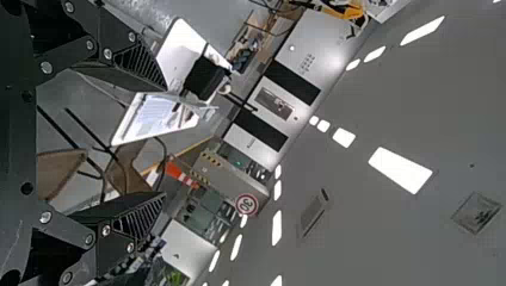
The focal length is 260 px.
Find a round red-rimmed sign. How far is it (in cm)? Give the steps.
Position in the image: (246, 204)
Endpoints: (235, 204), (258, 204)
Size in pixels = 258 − 235 = 23 px
Physical size ≈ 44.3 cm
Distance = focal length × physical size / size in pixels = 260 × 44.3 / 23 = 500.8 cm
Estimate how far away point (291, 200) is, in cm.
587.6
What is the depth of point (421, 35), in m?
4.664
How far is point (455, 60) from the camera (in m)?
3.137
